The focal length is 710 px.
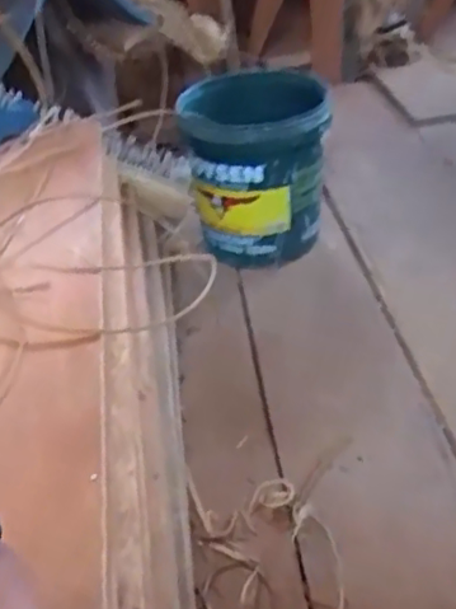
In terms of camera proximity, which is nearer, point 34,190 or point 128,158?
point 34,190

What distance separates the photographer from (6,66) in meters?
1.352

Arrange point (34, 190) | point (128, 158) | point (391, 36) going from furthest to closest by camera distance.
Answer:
1. point (391, 36)
2. point (128, 158)
3. point (34, 190)

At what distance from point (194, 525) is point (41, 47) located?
0.997 m

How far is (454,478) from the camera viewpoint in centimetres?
102.2

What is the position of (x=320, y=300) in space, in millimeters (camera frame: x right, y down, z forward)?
(187, -7, 1438)

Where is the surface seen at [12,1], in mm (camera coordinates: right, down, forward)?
(-419, -583, 1405)

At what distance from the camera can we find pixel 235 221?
1480mm

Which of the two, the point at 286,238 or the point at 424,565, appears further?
the point at 286,238

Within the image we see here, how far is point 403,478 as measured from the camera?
1.027 meters

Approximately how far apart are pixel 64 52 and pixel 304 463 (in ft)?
3.703

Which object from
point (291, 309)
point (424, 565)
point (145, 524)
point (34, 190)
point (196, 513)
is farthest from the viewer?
point (291, 309)

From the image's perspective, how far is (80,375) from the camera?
79.6 centimetres

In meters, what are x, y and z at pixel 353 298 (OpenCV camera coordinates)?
(0.253, -0.012, 1.435)

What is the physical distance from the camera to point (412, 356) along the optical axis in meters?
1.274

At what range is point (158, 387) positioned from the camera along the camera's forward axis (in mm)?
1063

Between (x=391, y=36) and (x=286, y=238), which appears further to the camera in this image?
(x=391, y=36)

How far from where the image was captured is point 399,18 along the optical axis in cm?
232.3

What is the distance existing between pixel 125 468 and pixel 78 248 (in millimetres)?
405

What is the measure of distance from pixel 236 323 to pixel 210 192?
0.275 metres

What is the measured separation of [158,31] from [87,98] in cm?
23.4

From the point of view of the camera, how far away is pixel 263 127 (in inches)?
52.35

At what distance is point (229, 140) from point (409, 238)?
0.528m
